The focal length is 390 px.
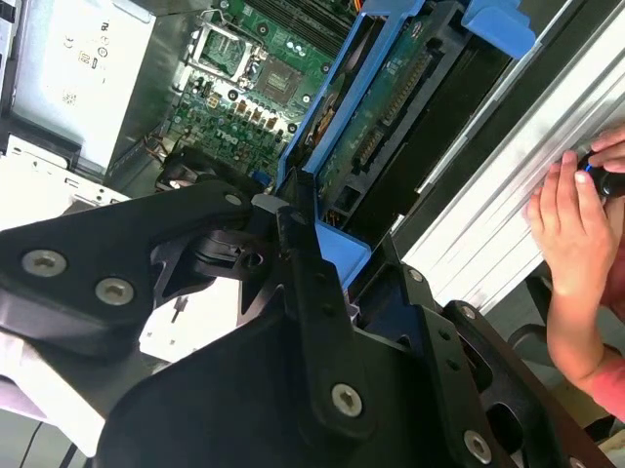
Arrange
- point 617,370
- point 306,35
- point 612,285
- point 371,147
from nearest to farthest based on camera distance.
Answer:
1. point 371,147
2. point 306,35
3. point 617,370
4. point 612,285

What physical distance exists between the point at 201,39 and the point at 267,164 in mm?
151

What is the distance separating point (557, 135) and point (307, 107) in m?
0.31

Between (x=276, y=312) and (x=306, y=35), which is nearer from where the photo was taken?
(x=276, y=312)

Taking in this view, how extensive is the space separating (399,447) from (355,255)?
6.4 cm

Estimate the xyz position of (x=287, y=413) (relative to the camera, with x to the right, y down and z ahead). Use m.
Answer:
(-0.004, 0.030, 0.064)

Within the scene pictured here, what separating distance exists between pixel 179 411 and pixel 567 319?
0.66 meters

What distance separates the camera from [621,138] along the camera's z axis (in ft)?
1.41

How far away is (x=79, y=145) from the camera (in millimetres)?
309

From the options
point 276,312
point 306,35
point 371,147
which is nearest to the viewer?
point 276,312

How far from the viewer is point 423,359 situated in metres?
0.09

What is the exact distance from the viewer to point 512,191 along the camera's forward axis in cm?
50.7

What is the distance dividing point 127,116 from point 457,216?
0.42 metres

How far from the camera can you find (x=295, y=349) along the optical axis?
7.1cm

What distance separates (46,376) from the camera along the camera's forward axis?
0.06 m

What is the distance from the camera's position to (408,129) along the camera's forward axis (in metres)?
0.12

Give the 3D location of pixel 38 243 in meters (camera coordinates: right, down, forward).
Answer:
(-0.048, 0.002, 0.068)

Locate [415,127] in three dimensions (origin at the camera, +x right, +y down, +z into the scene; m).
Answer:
(0.032, -0.032, 0.118)

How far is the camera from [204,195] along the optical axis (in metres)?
0.10

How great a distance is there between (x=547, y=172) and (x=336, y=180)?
468mm

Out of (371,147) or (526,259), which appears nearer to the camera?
(371,147)

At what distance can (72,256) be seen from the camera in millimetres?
69

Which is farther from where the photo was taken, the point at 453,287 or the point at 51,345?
the point at 453,287
